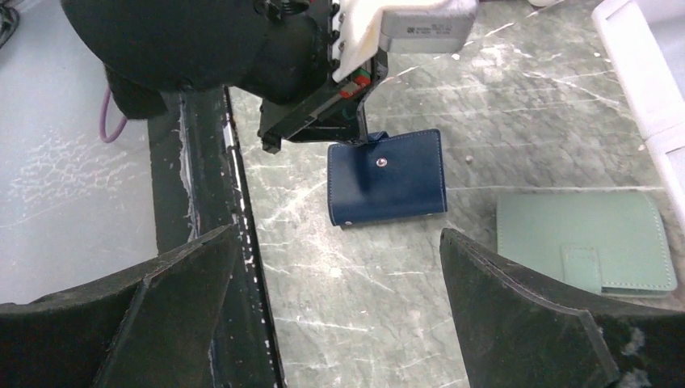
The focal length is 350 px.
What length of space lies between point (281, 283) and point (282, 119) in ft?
0.611

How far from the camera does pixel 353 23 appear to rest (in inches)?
6.71

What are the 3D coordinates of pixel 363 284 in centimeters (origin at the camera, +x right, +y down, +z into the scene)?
(1.4, 8.3, 31.6)

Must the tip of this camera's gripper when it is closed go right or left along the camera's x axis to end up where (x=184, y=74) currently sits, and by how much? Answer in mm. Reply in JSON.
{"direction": "left", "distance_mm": 46}

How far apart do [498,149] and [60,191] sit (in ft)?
1.848

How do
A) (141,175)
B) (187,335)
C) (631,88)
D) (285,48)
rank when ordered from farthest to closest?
1. (141,175)
2. (631,88)
3. (285,48)
4. (187,335)

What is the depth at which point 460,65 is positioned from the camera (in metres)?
0.349

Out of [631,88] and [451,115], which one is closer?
[631,88]

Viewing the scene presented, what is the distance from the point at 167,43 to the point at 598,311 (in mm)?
125

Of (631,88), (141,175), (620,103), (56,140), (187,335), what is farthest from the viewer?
(56,140)

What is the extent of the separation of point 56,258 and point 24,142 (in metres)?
0.231

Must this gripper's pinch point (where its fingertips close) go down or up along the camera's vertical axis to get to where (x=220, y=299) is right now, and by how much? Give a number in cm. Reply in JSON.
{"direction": "down", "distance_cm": 2.2}

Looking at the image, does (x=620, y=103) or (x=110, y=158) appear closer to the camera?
(x=620, y=103)

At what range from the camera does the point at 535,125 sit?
309mm

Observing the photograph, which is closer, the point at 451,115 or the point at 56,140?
the point at 451,115

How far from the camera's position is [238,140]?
41.2cm

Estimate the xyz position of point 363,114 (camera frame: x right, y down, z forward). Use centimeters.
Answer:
(1.2, -5.9, 26.8)

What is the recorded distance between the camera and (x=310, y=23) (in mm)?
196

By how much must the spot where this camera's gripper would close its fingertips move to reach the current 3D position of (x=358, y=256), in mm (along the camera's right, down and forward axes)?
(14, 41, 176)

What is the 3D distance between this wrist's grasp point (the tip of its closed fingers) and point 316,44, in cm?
11.3

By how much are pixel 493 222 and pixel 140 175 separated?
417 mm

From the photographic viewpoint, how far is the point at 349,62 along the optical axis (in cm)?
17.1

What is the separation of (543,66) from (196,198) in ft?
1.267

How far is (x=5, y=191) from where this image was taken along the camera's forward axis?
0.525m

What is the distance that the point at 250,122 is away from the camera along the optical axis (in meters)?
0.414

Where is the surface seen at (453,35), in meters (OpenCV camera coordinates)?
(0.047, -0.070, 0.156)

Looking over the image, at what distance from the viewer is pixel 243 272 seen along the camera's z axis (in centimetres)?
35.8
